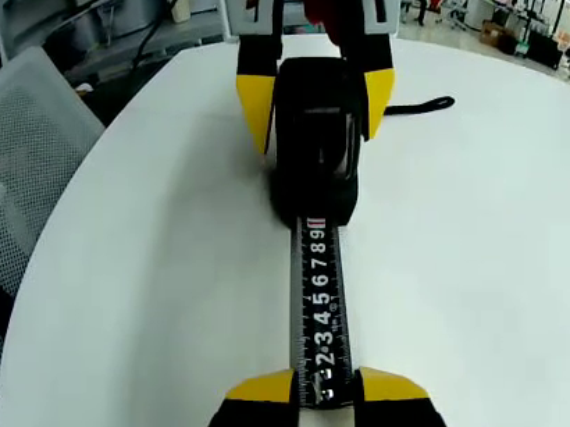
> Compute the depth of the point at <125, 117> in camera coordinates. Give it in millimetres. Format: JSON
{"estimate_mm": 312}
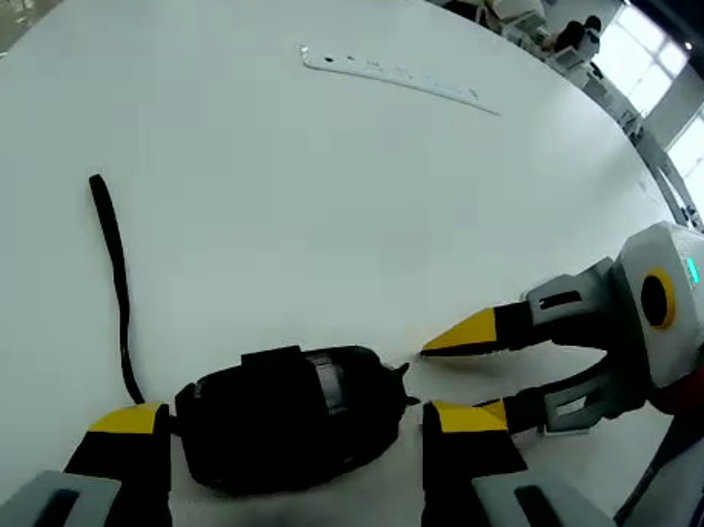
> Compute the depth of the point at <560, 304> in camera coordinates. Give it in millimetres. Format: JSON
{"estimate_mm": 164}
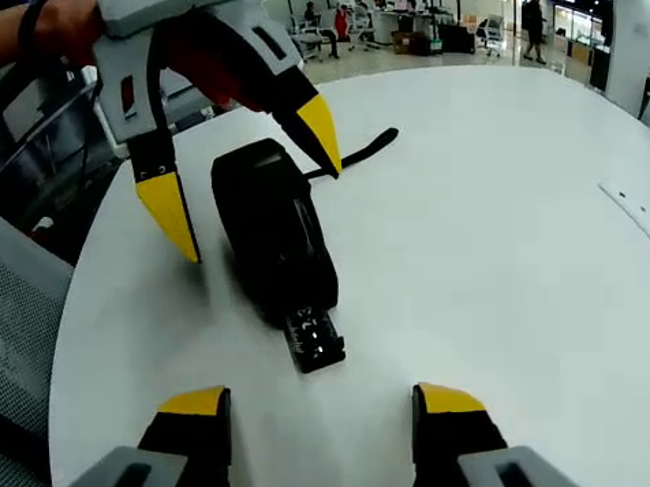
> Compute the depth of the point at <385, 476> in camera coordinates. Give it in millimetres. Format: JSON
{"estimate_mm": 100}
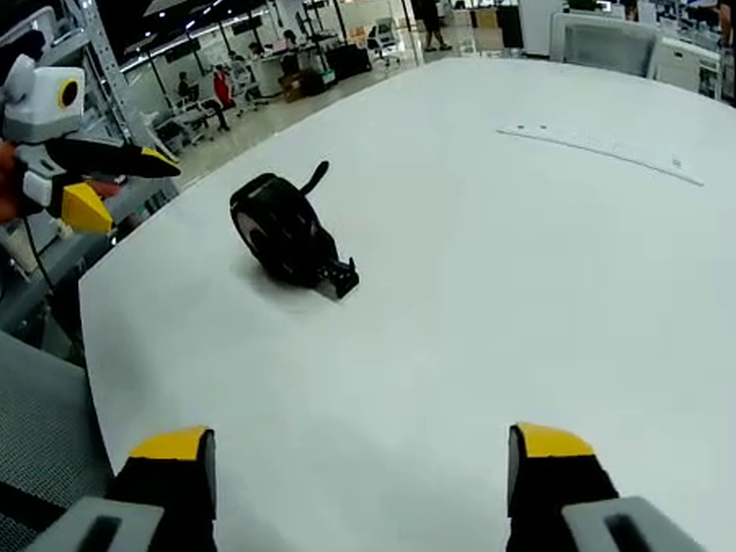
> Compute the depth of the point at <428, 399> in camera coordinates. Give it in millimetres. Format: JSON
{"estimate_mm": 192}
